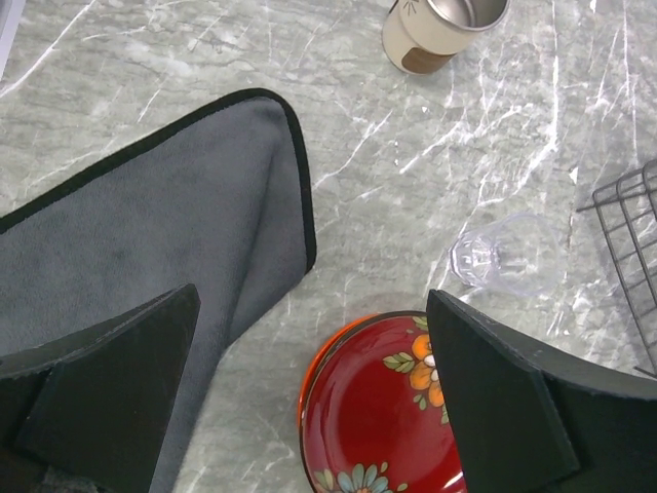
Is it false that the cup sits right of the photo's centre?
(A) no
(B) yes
A
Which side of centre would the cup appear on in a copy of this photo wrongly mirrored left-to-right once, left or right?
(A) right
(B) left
B
